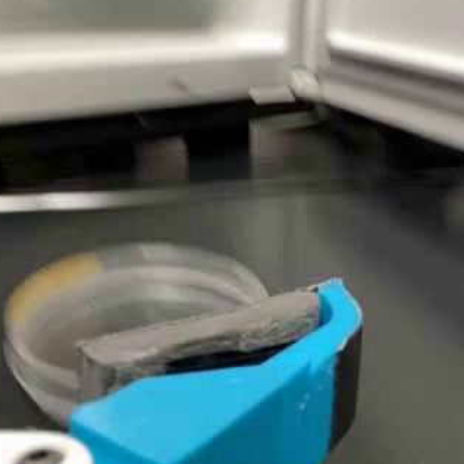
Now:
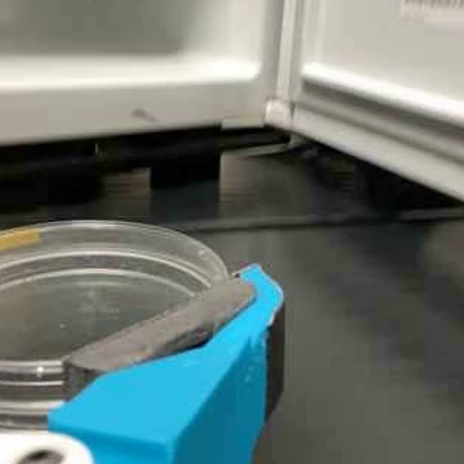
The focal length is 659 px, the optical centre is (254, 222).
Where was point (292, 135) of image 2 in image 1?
[319, 105]
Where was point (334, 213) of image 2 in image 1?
[359, 175]
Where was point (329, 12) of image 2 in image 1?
out of view
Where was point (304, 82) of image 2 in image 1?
[329, 52]
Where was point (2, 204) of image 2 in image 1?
[51, 172]
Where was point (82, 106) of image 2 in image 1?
[122, 79]
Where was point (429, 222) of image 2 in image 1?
[451, 181]
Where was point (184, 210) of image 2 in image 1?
[218, 174]
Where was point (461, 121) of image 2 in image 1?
out of view
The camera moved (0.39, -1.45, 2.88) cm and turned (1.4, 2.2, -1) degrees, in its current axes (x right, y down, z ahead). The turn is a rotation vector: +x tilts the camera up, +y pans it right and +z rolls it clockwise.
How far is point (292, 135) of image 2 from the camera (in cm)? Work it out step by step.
Match in image 1: (319, 105)
Lens distortion: small
Without the rotation = (319, 105) rotated by (-1.4, -2.2, 1) degrees = (295, 123)
Disparity in y = 123 − 135 = -12 px
Pixels from centre = 123 − 222 = -99 px
Depth = (focal length × move down − pixels from centre × move ahead) ÷ disparity = (659 × (-1.45) − (-99) × 2.88) ÷ (-12) = (-955.55 − (-285.12)) ÷ (-12) = -670.43 ÷ (-12) = 55.9 cm
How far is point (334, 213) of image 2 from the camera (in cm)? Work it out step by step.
Match in image 1: (359, 175)
Lens distortion: small
Without the rotation = (359, 175) rotated by (-1.4, -2.2, 1) degrees = (334, 193)
Disparity in y = 193 − 213 = -20 px
Pixels from centre = 193 − 222 = -29 px
Depth = (focal length × move down − pixels from centre × move ahead) ÷ disparity = (659 × (-1.45) − (-29) × 2.88) ÷ (-20) = (-955.55 − (-83.52)) ÷ (-20) = -872.03 ÷ (-20) = 43.6 cm
